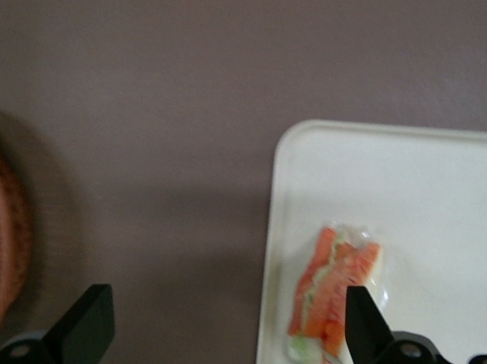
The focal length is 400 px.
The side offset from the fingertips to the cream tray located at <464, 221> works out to 17.4 centimeters right.
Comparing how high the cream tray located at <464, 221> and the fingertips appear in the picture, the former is higher.
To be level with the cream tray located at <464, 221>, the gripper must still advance 14.8 centimeters.
